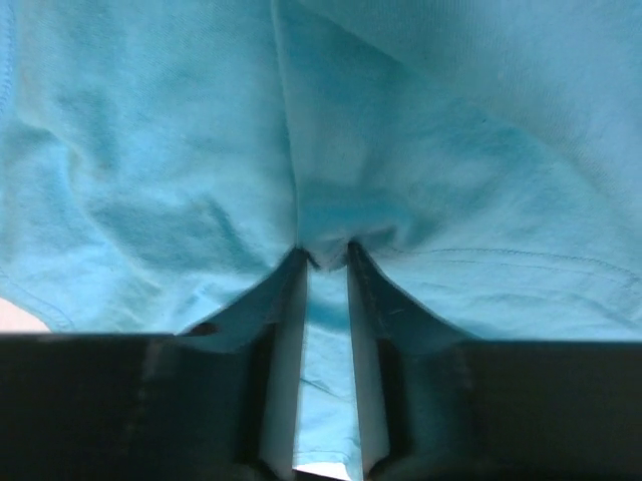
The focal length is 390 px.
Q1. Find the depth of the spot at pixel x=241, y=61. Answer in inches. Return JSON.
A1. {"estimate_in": 4.8}

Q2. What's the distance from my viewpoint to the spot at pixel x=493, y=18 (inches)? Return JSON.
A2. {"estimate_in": 4.3}

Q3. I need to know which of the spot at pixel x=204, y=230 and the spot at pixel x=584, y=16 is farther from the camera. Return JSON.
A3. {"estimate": "spot at pixel x=204, y=230"}

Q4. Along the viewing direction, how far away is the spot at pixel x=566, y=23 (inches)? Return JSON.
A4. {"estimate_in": 4.4}

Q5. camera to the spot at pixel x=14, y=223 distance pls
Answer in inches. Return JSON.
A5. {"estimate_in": 6.4}

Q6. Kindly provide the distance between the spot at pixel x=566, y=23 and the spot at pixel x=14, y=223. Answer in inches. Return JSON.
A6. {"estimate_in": 8.4}

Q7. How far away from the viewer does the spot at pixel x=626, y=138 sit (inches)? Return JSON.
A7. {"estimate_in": 5.1}

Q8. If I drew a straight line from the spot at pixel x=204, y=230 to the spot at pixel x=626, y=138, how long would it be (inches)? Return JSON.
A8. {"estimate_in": 6.2}

